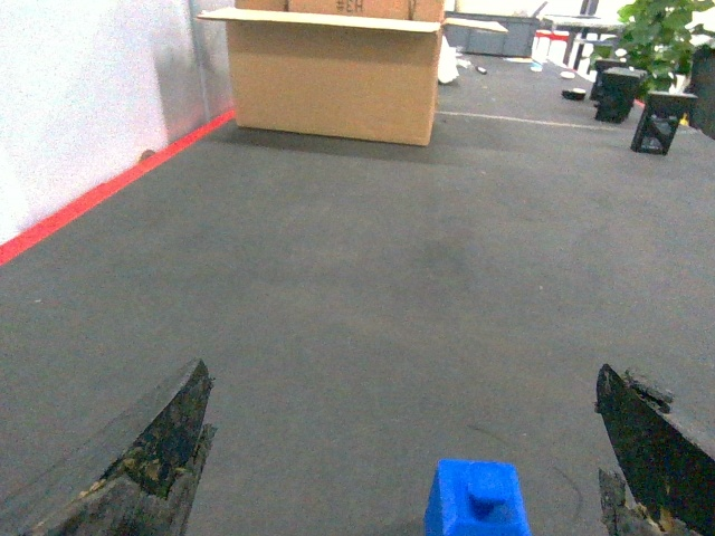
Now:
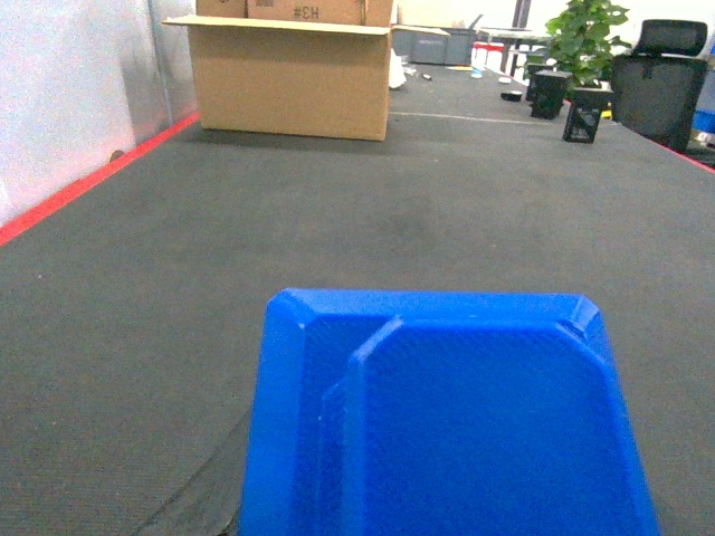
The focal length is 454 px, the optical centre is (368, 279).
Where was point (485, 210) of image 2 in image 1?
[535, 238]
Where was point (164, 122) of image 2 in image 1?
[200, 119]
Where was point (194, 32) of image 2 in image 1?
[231, 27]
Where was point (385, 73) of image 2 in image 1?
[433, 72]
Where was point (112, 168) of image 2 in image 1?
[138, 170]
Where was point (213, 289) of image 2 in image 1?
[215, 329]
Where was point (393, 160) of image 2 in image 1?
[436, 170]
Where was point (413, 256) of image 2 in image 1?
[446, 296]
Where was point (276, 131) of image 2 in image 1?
[313, 132]
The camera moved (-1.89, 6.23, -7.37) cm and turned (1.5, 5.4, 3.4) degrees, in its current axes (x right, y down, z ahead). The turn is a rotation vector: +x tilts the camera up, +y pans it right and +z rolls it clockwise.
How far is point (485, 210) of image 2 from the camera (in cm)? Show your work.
Match in image 1: (535, 238)
Lens distortion: small
With the camera's turn undone = (535, 238) rotated by (-1.5, -5.4, -3.4) degrees = (485, 243)
Disparity in y = 243 - 210 = 33 px
Pixels from centre = 243 - 279 = -36 px
Depth = (focal length * move down - pixels from centre * move ahead) / disparity = (454 * 6.23 - (-36) * (-7.37)) / 33 = (2828.42 - 265.32) / 33 = 2563.1 / 33 = 77.7 cm
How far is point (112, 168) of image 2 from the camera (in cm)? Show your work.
Match in image 1: (138, 170)
Lens distortion: small
With the camera's turn undone = (138, 170) rotated by (-1.5, -5.4, -3.4) degrees = (77, 193)
Disparity in x = 77 - 112 = -35 px
Pixels from centre = 77 - 368 = -291 px
Depth = (focal length * move right - pixels from centre * move ahead) / disparity = (454 * (-1.89) - (-291) * (-7.37)) / (-35) = (-858.06 - 2144.67) / (-35) = -3002.73 / (-35) = 85.8 cm
